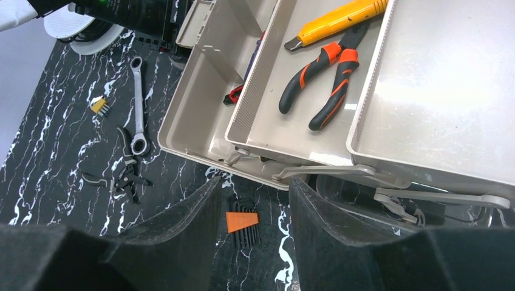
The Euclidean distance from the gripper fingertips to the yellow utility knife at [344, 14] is 0.23 m.
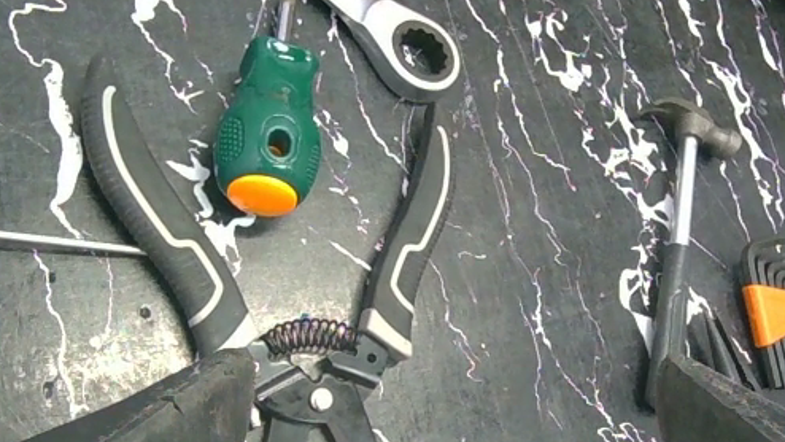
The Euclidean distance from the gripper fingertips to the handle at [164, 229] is 0.11 m.
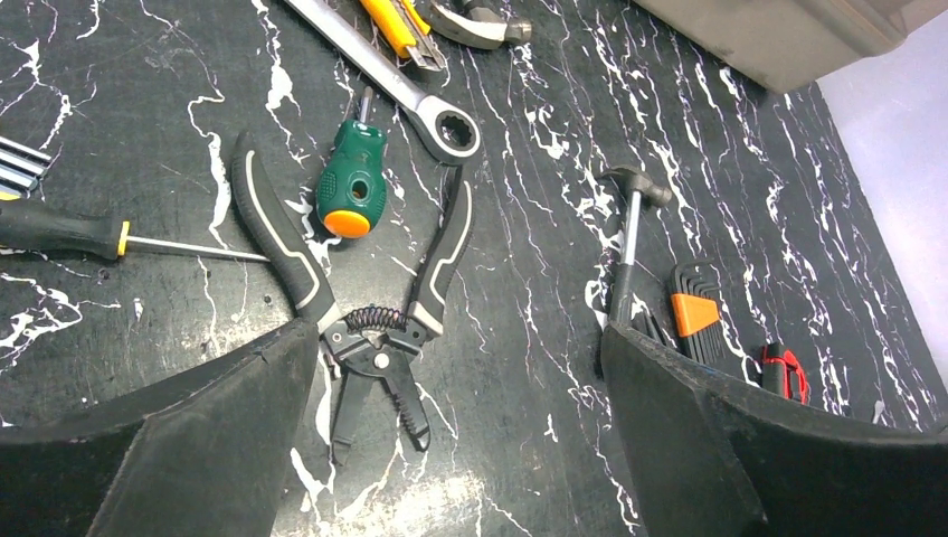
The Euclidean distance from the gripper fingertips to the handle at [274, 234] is 0.12 m.
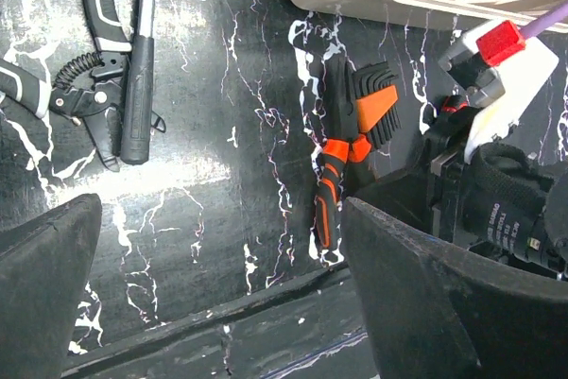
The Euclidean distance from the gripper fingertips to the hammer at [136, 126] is 0.13 m.
